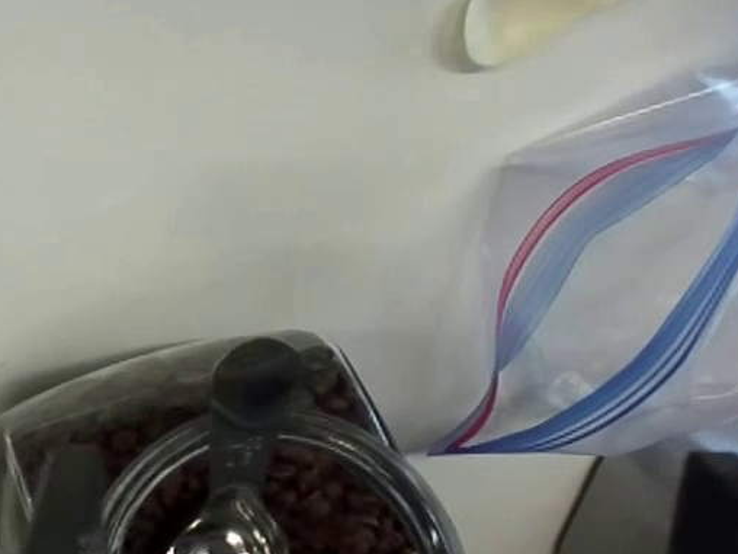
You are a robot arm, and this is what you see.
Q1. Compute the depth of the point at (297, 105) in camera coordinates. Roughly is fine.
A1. approximately 42 cm

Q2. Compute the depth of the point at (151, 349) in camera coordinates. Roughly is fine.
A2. approximately 44 cm

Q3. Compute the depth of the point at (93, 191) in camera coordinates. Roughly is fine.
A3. approximately 40 cm

